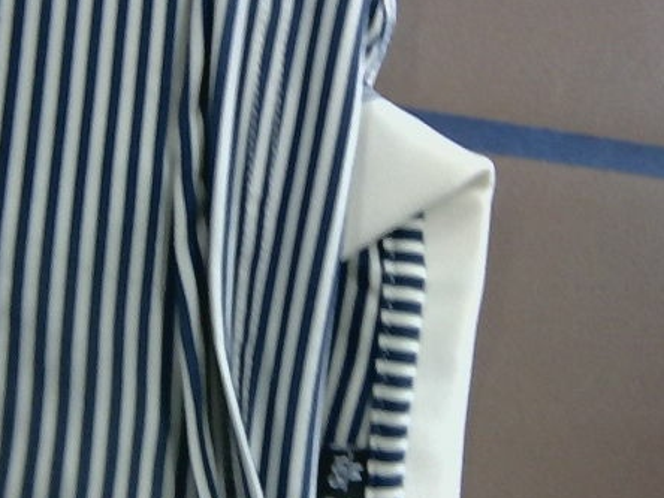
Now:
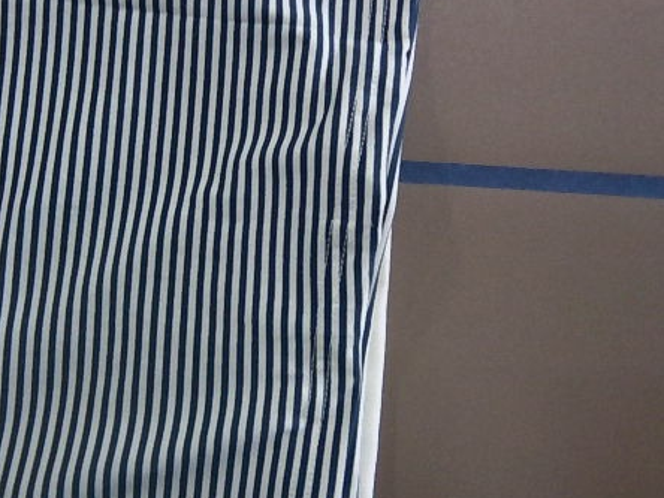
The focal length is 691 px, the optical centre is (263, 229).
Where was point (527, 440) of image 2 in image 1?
out of view
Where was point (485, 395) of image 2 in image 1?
out of view
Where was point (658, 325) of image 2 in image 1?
out of view
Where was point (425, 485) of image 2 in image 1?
out of view
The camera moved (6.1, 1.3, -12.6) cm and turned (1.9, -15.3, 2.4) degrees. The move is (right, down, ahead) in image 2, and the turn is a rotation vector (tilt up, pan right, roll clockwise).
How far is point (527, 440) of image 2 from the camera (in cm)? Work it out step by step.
Match in image 1: out of view, so can't triangulate
Depth by eye ≈ 29.6 cm
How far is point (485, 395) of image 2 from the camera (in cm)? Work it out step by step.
Match in image 1: out of view, so can't triangulate
Depth by eye ≈ 29.7 cm
